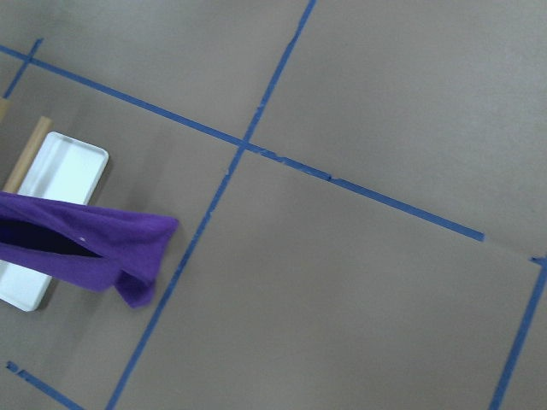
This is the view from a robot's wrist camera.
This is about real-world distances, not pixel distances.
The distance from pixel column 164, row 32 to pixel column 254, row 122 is 214mm.
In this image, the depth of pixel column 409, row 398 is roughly 437mm.
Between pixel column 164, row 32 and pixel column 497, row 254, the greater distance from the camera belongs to pixel column 164, row 32.
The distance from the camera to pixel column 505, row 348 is 432mm.
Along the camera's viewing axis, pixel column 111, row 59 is 611mm out.
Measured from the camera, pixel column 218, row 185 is 533mm away.
